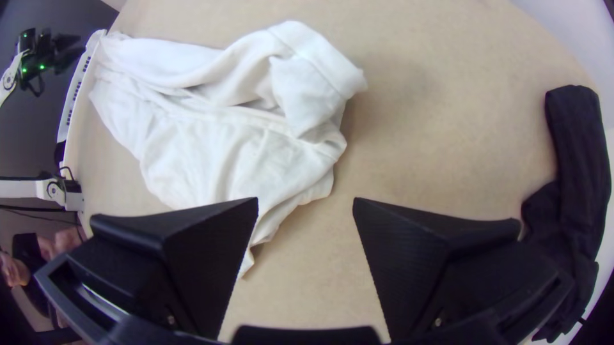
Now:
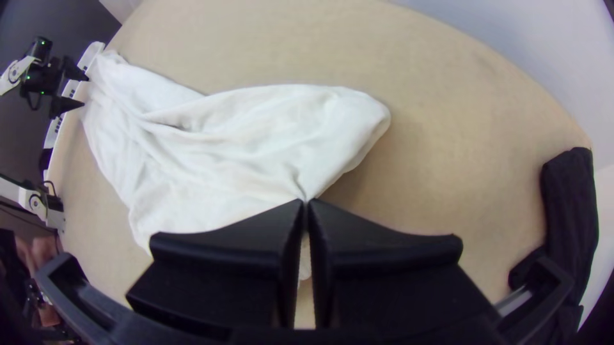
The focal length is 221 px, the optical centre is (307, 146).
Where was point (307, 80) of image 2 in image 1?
[303, 19]
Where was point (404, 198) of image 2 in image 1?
[404, 116]
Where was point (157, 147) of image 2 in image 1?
[167, 98]
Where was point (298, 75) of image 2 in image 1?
[294, 16]
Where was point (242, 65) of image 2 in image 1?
[241, 15]
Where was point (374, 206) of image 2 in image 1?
[375, 124]
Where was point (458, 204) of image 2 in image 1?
[460, 124]
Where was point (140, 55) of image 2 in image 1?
[144, 29]
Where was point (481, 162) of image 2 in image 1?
[481, 85]
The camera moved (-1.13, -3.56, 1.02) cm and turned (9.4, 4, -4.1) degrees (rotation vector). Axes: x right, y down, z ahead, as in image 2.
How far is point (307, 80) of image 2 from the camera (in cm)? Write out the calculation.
In image 1: (303, 19)
Lens distortion: too large to triangulate
Estimated depth: about 22.1 cm
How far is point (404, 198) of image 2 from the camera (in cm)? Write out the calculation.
In image 1: (404, 116)
Lens distortion: too large to triangulate
Estimated depth: about 17.1 cm
